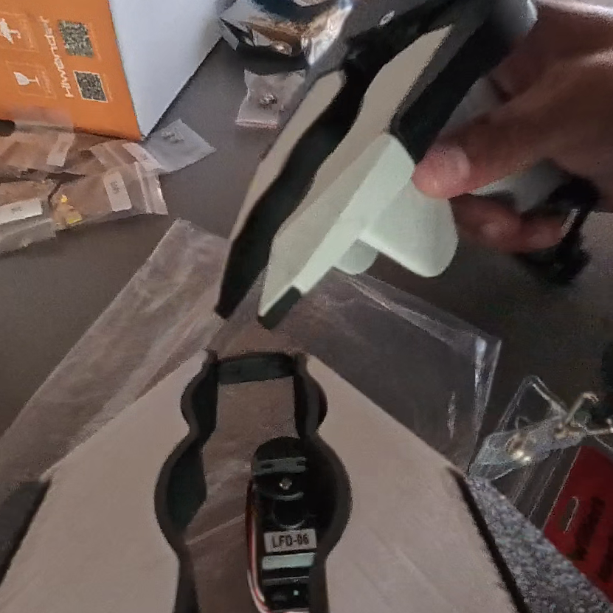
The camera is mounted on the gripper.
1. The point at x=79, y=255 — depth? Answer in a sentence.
I'd say 30.4 centimeters.
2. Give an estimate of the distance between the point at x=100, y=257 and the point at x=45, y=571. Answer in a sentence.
It's about 25.0 centimeters.
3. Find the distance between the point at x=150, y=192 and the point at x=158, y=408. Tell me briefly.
Approximately 24.6 centimeters.
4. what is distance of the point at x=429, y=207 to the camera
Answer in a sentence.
I'd say 21.5 centimeters.
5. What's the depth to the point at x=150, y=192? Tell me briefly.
33.4 centimeters, roughly.
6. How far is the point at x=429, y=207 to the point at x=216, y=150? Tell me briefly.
About 18.7 centimeters, straight-line.
